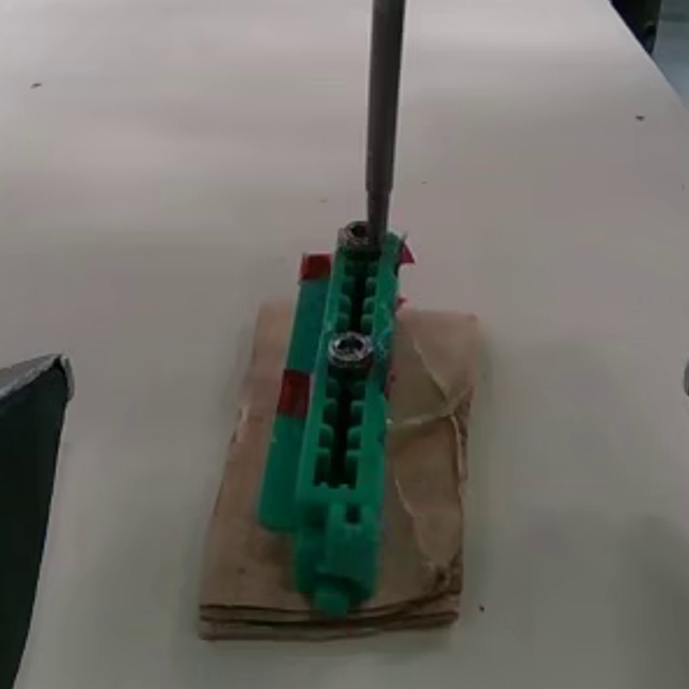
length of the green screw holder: 4 cm.
